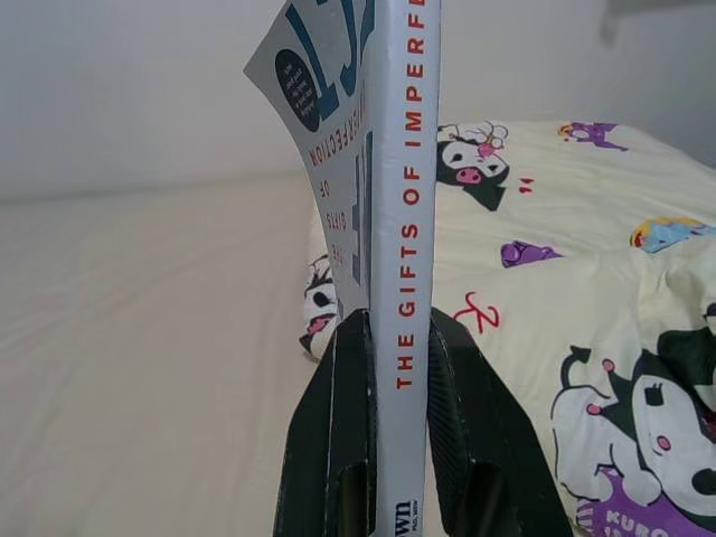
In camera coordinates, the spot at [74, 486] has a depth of 452mm.
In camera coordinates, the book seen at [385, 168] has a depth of 83mm.
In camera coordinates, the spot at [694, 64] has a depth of 895mm.
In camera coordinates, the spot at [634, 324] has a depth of 421mm.
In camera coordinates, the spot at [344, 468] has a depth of 63mm.
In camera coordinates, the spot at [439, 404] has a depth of 80mm.
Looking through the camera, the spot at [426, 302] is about 85mm away.
